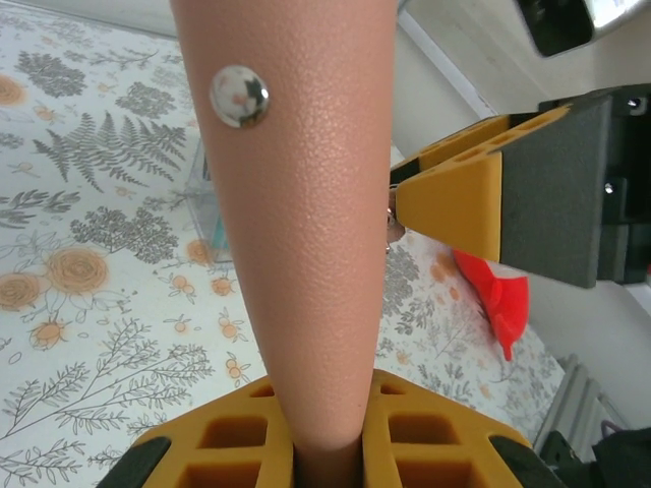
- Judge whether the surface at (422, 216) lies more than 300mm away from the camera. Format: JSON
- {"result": false}
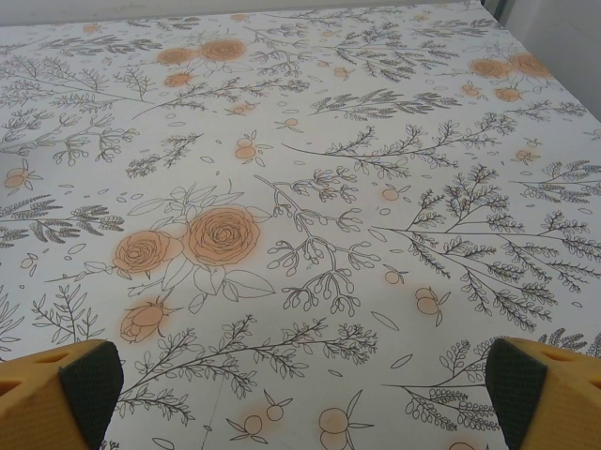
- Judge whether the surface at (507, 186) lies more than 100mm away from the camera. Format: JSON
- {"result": true}
